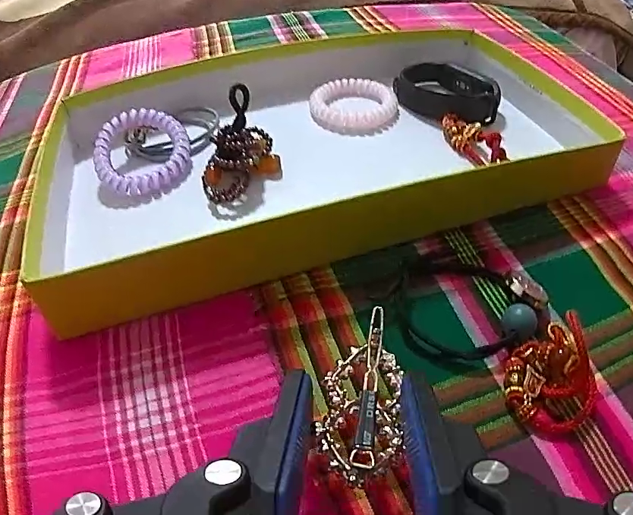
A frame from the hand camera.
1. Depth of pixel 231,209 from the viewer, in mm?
206 mm
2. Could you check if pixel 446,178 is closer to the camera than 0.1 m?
no
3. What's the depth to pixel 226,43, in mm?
350 mm
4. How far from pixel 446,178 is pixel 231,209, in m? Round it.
0.09 m
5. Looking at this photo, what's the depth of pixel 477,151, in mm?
233 mm
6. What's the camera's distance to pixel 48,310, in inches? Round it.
6 in
